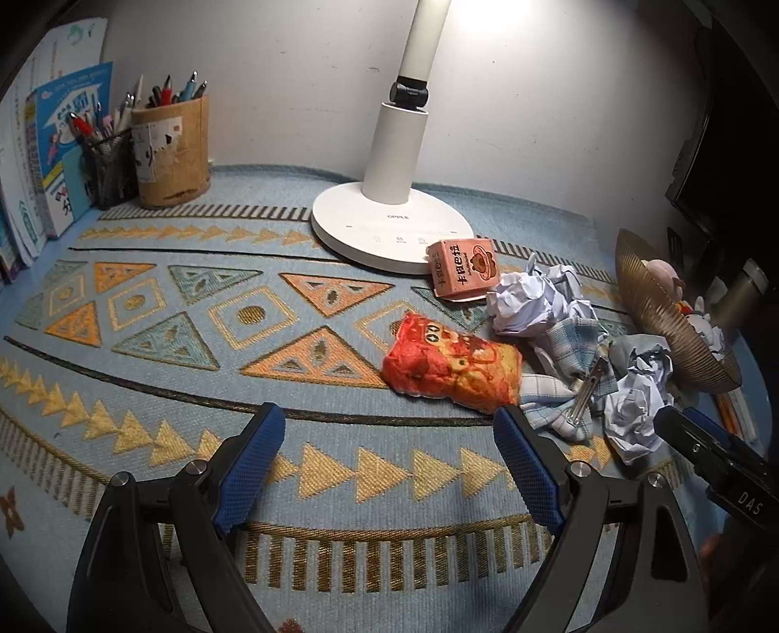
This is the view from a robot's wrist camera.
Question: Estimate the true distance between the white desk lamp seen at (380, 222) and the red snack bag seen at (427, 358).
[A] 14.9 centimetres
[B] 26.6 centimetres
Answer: A

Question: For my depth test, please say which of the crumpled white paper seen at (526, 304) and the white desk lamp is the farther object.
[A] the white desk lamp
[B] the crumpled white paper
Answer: A

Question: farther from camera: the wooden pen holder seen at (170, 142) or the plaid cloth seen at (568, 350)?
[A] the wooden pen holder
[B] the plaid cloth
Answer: A

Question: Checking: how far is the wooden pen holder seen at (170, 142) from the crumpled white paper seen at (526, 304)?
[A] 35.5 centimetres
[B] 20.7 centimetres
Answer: A

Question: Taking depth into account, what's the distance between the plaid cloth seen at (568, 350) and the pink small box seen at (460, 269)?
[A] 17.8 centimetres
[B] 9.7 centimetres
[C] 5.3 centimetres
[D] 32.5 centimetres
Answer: B

